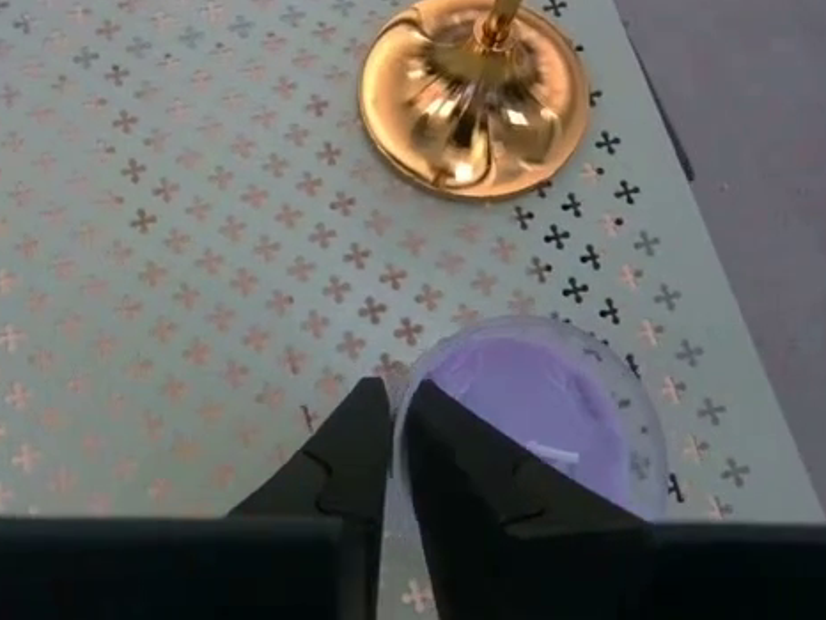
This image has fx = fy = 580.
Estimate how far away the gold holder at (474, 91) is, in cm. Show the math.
Real size ~ 6.2 cm
Edges: (378, 147), (570, 43)
Size in pixels = sqrt((570 - 378)**2 + (147 - 43)**2) = 218 px
Depth = focal length * real size / size in pixels = 580 * 6.2 / 218 = 16.5 cm
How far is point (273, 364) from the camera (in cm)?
15.0
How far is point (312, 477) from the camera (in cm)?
6.7
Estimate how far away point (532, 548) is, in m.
0.052
